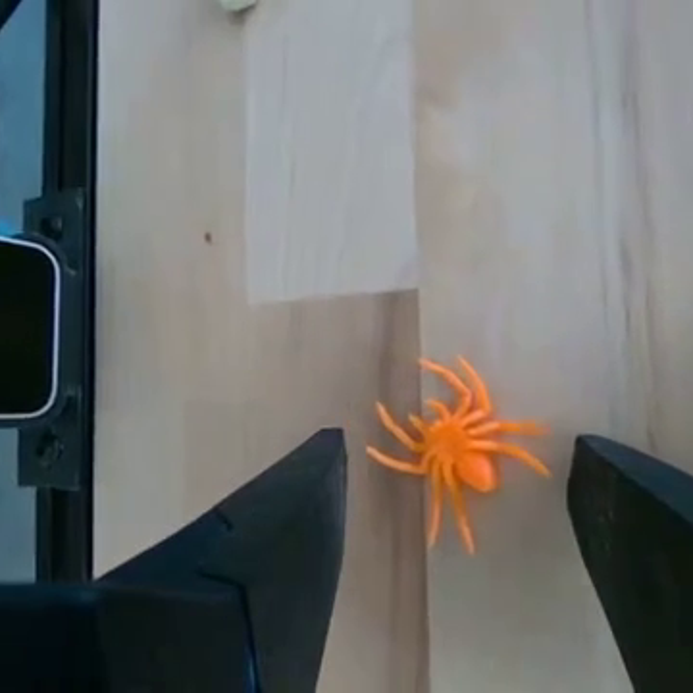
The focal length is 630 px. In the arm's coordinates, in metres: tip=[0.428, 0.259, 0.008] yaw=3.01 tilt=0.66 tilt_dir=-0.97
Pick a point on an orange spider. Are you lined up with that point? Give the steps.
Orange spider: pixel (455, 447)
Spot straight below the gripper: (488, 452)
Error right in the image ≈ -0.006 m
Error up in the image ≈ 0.000 m
Image right, in the arm's axes = (cos(yaw), sin(yaw)) = (cos(3.01), sin(3.01)) = (-0.991, 0.131)
Image up, in the arm's axes = (-sin(yaw), cos(yaw)) = (-0.131, -0.991)
Move = error right * image right + error up * image up = -0.006 * (-0.991, 0.131) + 0.000 * (-0.131, -0.991) = (0.006, -0.001) m
New position = tip + move = (0.428, 0.259) + (0.006, -0.001) = (0.434, 0.258) m
Distance to move = sqrt(0.006^2 + (-0.001)^2) = 0.006 m
Lined up (within 0.02 m)? 0.006 < 0.02, so yes
